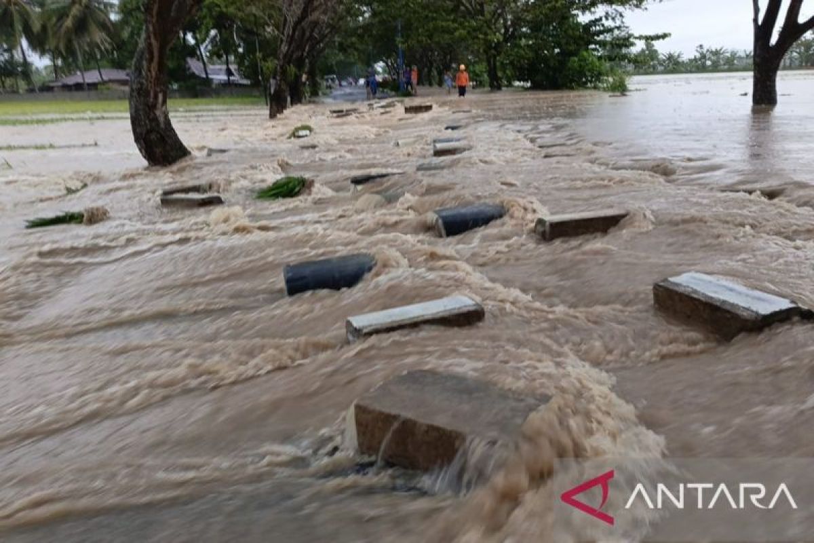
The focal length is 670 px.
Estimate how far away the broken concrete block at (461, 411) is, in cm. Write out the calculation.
Edges: (351, 407), (518, 429)
True span ≈ 32.1 cm
Span in the image = √((518 - 351)² + (429 - 407)²) = 168 px
Depth = focal length · true span / span in the image = 670 · 32.1 / 168 = 128.0 cm
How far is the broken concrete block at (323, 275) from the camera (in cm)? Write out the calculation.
Edges: (283, 280), (374, 266)
True span ≈ 34.8 cm
Span in the image = √((374 - 283)² + (280 - 266)²) = 92 px
Depth = focal length · true span / span in the image = 670 · 34.8 / 92 = 253.4 cm
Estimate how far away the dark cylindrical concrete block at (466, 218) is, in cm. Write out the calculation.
Edges: (435, 224), (505, 212)
True span ≈ 34.8 cm
Span in the image = √((505 - 435)² + (224 - 212)²) = 71 px
Depth = focal length · true span / span in the image = 670 · 34.8 / 71 = 328.4 cm
